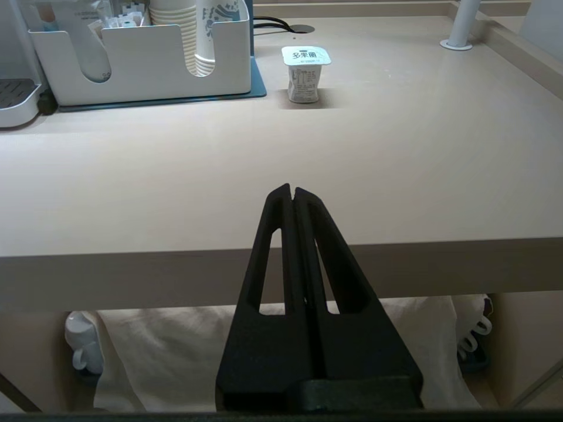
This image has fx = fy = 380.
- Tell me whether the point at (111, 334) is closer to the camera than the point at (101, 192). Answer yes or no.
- No.
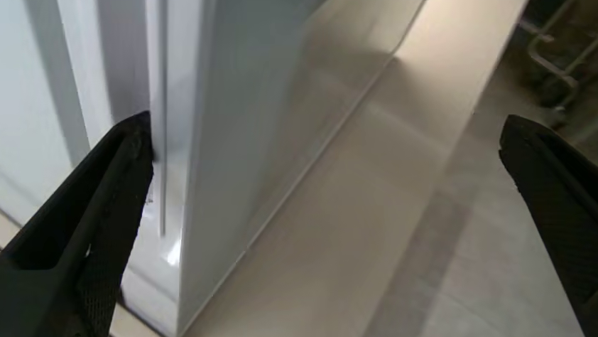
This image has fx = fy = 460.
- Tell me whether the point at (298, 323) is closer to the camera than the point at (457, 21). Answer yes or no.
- Yes.
